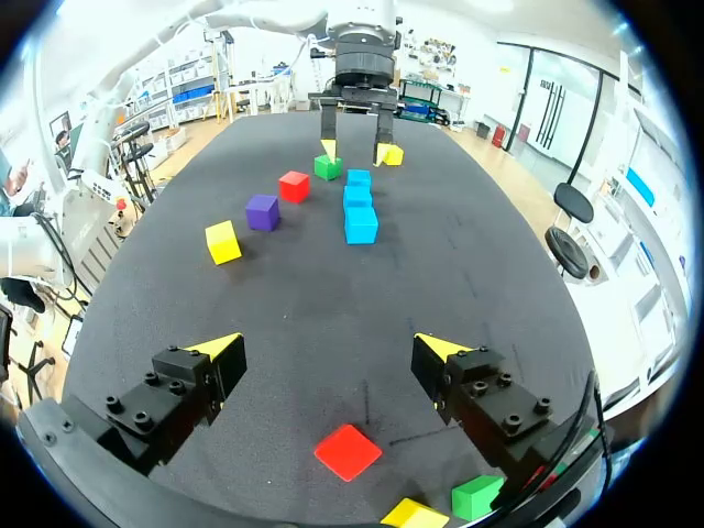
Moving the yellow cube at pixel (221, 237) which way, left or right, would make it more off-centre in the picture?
Left.
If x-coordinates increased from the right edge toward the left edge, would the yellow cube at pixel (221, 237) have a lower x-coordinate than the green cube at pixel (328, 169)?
No.
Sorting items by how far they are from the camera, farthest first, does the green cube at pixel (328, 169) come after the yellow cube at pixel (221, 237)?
No.
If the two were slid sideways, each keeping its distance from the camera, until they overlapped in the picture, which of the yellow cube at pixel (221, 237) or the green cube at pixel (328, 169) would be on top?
The yellow cube.
